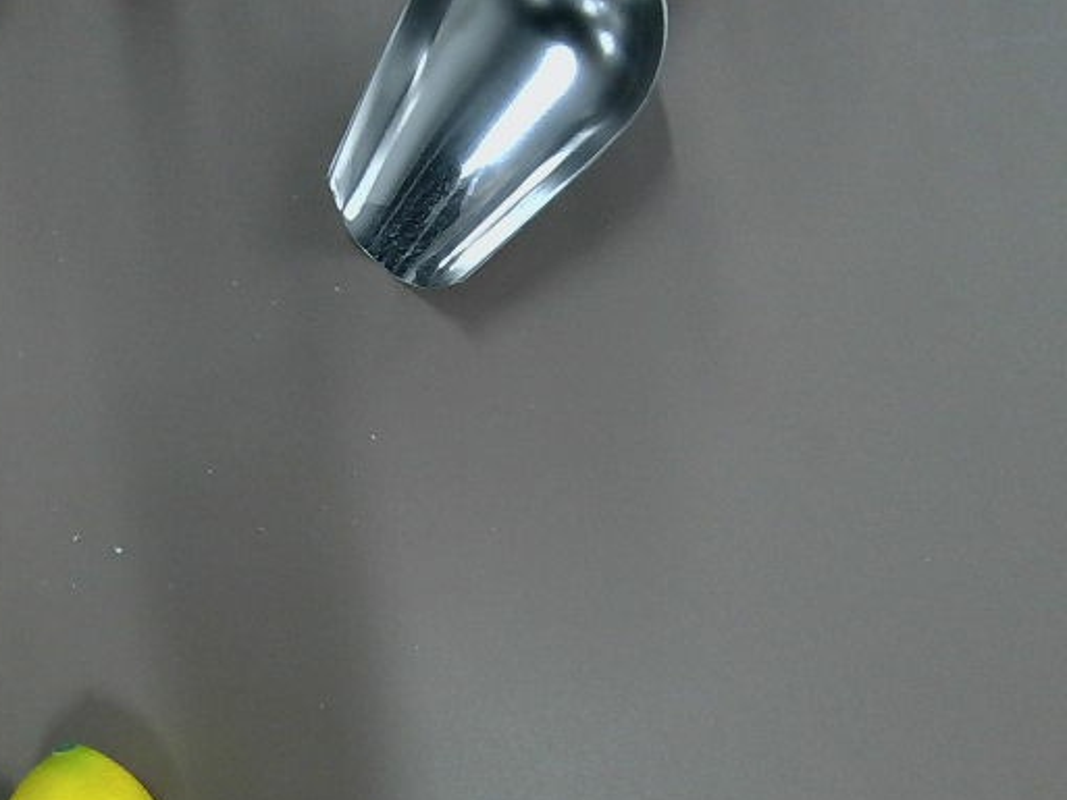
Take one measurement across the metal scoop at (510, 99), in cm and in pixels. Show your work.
Physical size: about 9.1 cm
Opposite edges: (412, 1), (579, 168)
Apparent size = sqrt((579 - 412)^2 + (168 - 1)^2) = 236 px
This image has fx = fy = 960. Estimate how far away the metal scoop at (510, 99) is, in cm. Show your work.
Depth = focal length * physical size / apparent size = 960 * 9.1 / 236 = 37.0 cm
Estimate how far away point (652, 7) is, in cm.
34.9
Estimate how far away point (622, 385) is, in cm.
38.9
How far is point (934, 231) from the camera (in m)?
0.377
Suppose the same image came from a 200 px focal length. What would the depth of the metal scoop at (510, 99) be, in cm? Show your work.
Depth = focal length * physical size / apparent size = 200 * 9.1 / 236 = 7.7 cm
